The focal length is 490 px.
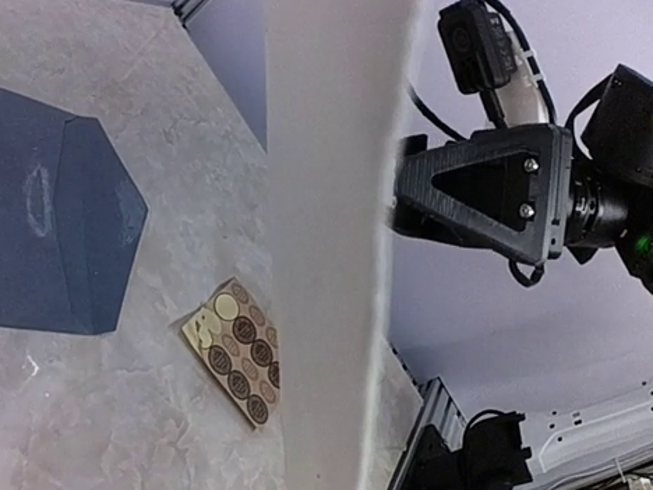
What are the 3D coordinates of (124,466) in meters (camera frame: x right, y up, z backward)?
(-0.138, -0.150, -0.293)

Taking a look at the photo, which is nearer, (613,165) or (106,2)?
(613,165)

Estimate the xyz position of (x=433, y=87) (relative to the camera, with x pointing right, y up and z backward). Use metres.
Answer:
(0.147, 0.218, -0.647)

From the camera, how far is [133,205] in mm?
409

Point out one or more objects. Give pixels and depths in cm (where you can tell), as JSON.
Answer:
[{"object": "envelope", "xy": [35, 210], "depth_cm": 33.4}, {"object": "letter", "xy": [335, 217]}]

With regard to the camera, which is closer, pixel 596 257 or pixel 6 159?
pixel 6 159

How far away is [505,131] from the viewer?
0.721 feet

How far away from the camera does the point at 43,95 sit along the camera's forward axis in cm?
39.4

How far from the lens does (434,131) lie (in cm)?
65.7

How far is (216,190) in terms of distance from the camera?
21.49 inches

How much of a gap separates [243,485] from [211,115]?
1.465 feet

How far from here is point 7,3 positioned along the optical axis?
1.301 feet

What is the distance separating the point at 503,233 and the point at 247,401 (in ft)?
0.933

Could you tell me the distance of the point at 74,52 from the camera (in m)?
0.457

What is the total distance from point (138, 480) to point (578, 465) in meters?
0.725

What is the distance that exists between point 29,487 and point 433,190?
28.2cm

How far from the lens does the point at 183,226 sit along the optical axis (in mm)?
469

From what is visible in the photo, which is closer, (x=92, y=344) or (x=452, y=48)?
(x=452, y=48)
